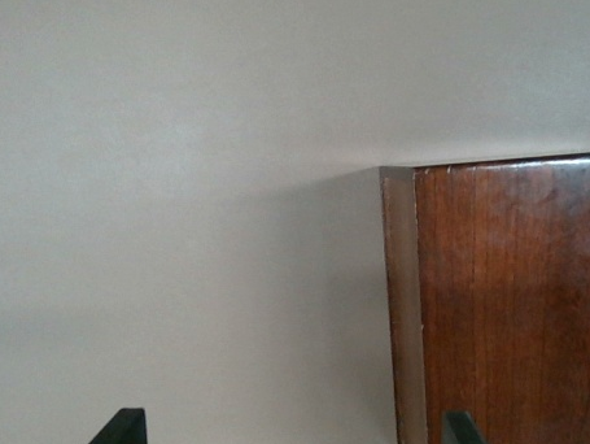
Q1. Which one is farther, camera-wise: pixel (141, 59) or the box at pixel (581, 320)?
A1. Pixel (141, 59).

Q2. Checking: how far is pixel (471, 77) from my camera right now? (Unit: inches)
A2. Around 21.2 inches.

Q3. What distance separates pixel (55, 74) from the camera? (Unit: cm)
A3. Around 56.7 centimetres.

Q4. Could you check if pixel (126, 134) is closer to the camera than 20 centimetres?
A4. No.

